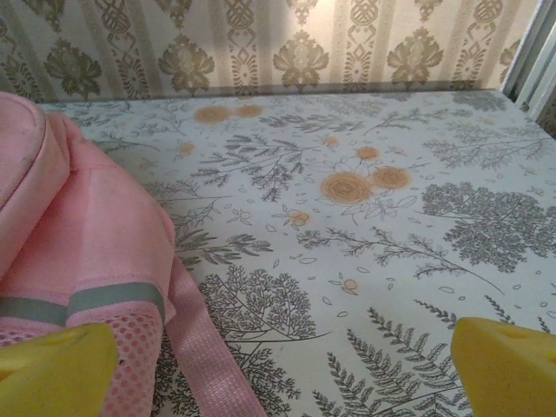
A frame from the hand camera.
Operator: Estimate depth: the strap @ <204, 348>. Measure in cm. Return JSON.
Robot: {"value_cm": 18.3}
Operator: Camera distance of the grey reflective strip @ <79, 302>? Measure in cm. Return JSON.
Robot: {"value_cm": 13.1}
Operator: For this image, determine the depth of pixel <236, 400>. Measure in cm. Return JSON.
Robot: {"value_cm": 16.4}
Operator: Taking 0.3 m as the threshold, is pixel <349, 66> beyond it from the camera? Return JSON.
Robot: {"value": true}
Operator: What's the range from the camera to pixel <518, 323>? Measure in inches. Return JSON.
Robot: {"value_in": 7.5}
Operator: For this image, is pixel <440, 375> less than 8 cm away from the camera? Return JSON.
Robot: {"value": false}
